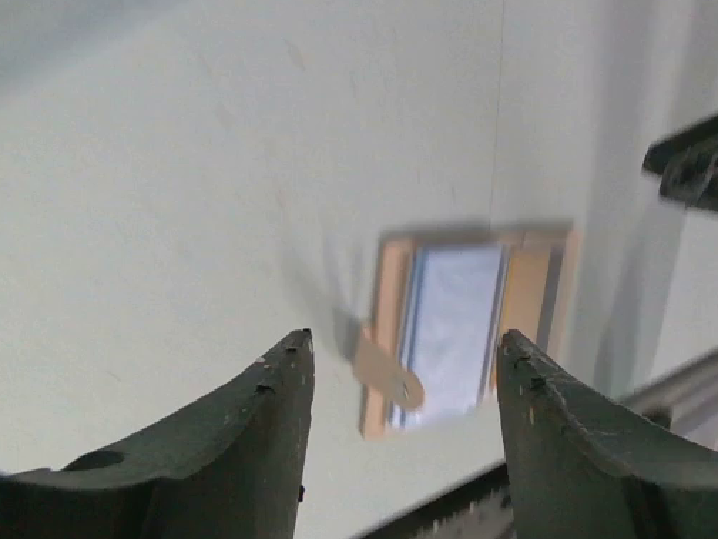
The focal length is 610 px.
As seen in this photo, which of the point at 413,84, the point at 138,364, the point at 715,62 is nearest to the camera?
the point at 138,364

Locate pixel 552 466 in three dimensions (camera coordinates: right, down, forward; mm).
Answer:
(29, 30, 91)

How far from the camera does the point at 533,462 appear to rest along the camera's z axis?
0.338ft

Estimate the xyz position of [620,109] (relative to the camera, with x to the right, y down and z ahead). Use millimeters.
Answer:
(165, -101, 374)

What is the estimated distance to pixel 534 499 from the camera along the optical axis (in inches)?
4.09

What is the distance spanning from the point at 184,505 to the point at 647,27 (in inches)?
15.79

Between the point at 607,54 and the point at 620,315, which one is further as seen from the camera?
the point at 620,315

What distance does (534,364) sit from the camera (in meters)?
0.118

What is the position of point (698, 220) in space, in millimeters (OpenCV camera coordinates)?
(282, -41, 485)

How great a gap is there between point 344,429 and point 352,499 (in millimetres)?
44

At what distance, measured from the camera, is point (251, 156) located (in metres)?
0.234

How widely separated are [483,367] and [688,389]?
329 mm

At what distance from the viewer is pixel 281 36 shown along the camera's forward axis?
0.228 metres

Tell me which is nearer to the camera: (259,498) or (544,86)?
(259,498)

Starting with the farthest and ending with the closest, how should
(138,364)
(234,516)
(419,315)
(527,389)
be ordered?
(419,315)
(138,364)
(527,389)
(234,516)

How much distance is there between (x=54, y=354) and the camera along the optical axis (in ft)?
0.690

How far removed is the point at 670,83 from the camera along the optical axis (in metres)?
0.402

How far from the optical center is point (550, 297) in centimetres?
37.8

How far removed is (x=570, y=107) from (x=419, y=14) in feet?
0.411

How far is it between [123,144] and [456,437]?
244 millimetres

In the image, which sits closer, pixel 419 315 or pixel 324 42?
pixel 324 42

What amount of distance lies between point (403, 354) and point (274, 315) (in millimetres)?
80

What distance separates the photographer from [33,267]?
0.200m
